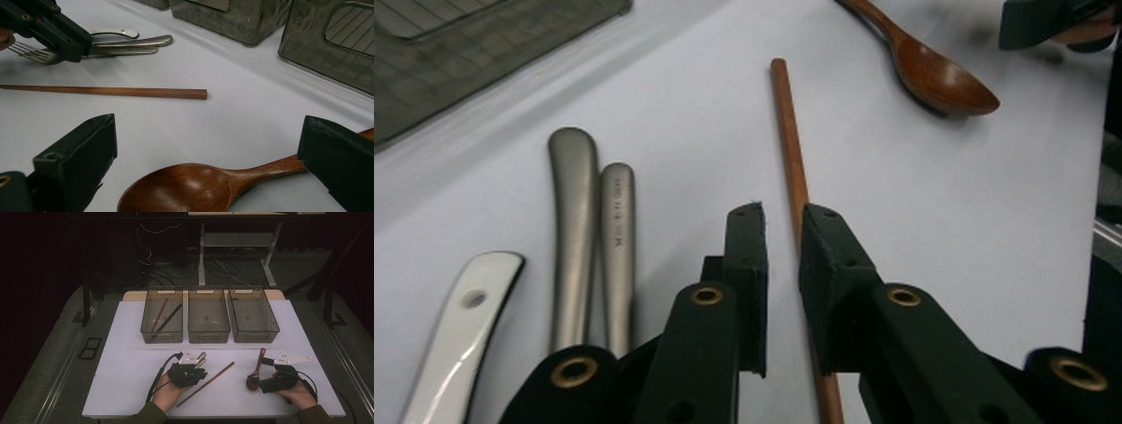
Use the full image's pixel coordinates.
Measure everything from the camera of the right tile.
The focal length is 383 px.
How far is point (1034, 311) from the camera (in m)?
0.155
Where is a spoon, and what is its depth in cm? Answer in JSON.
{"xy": [928, 75], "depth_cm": 20.9}
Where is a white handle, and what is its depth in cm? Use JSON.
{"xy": [457, 338], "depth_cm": 10.4}
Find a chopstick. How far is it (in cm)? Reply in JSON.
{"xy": [794, 177], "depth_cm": 16.2}
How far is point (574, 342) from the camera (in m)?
0.115
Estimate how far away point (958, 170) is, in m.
0.189
